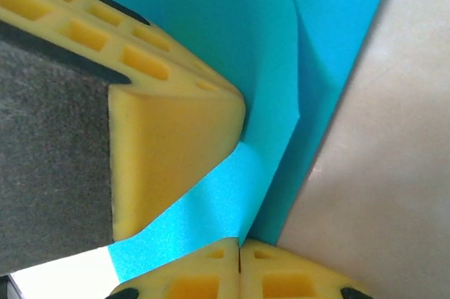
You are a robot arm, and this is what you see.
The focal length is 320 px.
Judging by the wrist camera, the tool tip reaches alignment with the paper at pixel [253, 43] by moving up.
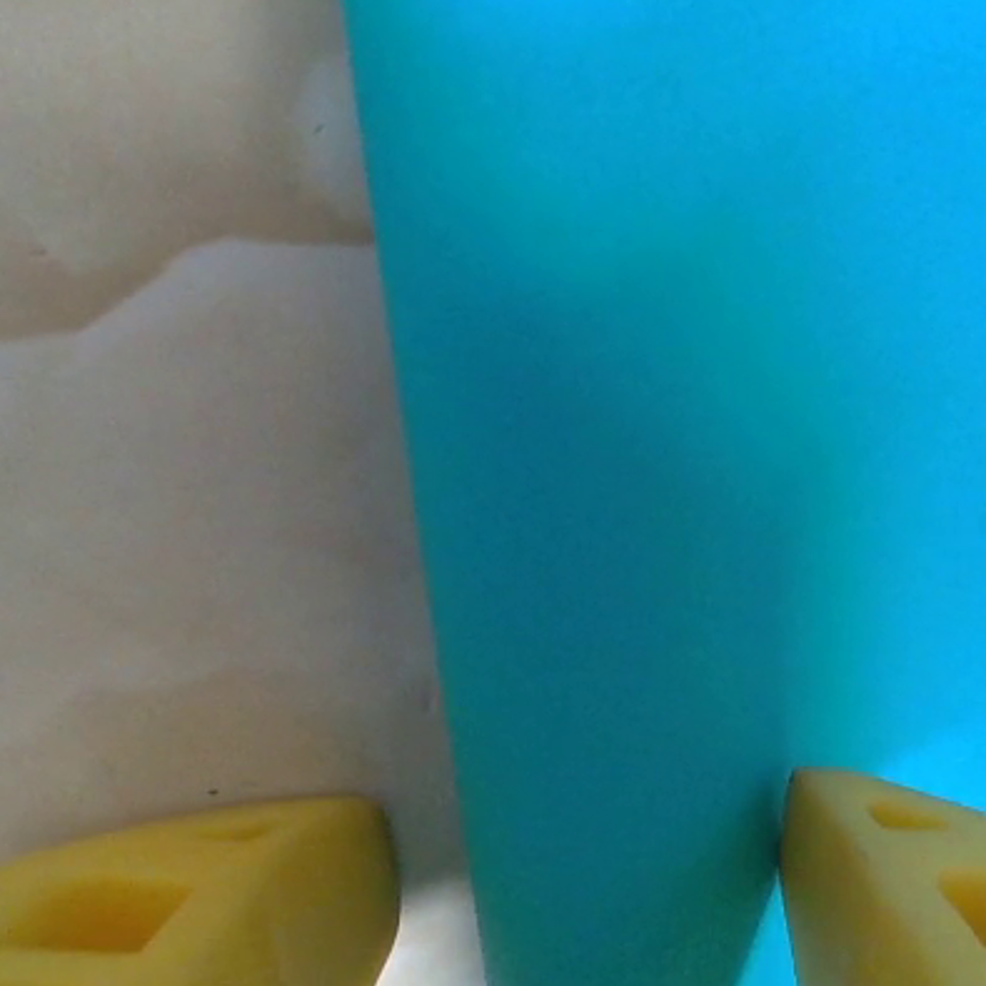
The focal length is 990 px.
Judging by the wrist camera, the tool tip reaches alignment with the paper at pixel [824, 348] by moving up.
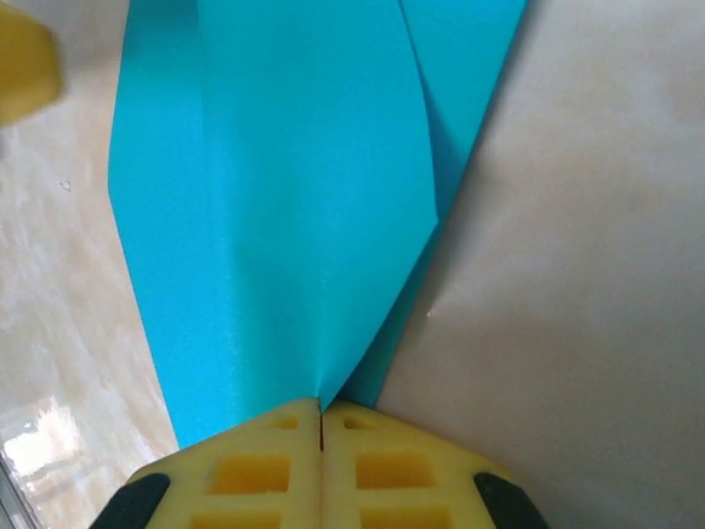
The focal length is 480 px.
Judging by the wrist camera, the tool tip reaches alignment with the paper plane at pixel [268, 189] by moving up.
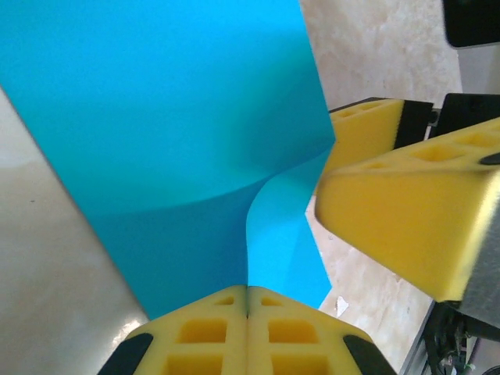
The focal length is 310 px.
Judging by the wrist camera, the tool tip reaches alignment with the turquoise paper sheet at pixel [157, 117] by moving up.
